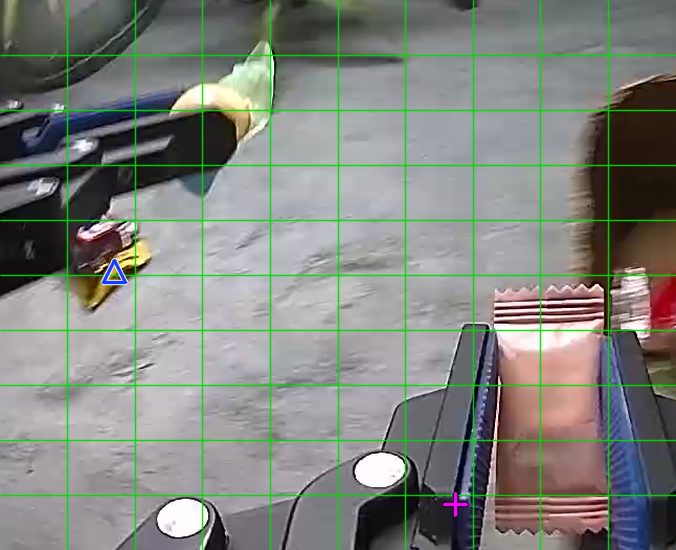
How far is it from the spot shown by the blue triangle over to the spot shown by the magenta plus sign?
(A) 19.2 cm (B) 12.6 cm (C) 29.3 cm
C
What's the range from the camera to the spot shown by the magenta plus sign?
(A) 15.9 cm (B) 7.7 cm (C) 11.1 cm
B
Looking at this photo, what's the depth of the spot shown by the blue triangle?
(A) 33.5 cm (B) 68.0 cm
A
